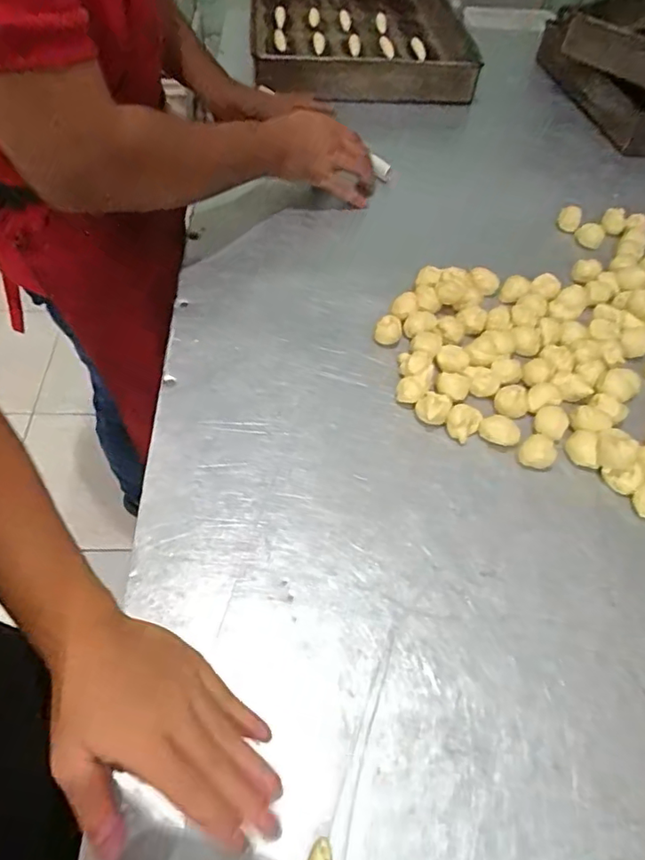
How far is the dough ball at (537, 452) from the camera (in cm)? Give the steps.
Edge pixels: (517, 452), (557, 452)
True size ≈ 3.6 cm
Apparent size = 557 - 517 = 40 px
Focal length ≈ 560 px
Distance from the camera = focal length × true size / apparent size = 560 × 3.6 / 40 = 50.4 cm
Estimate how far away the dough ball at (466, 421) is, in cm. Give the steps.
Edge pixels: (470, 405), (454, 441)
True size ≈ 3.6 cm
Apparent size = √((470 - 454)² + (441 - 405)²) = 39 px
Distance from the camera = focal length × true size / apparent size = 560 × 3.6 / 39 = 51.7 cm
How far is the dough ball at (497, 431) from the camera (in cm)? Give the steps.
Edge pixels: (478, 431), (520, 431)
True size ≈ 3.9 cm
Apparent size = 520 - 478 = 42 px
Distance from the camera = focal length × true size / apparent size = 560 × 3.9 / 42 = 52.0 cm
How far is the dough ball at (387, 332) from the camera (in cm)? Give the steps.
Edge pixels: (388, 314), (387, 347)
True size ≈ 3.3 cm
Apparent size = √((388 - 387)² + (347 - 314)²) = 33 px
Distance from the camera = focal length × true size / apparent size = 560 × 3.3 / 33 = 56.0 cm
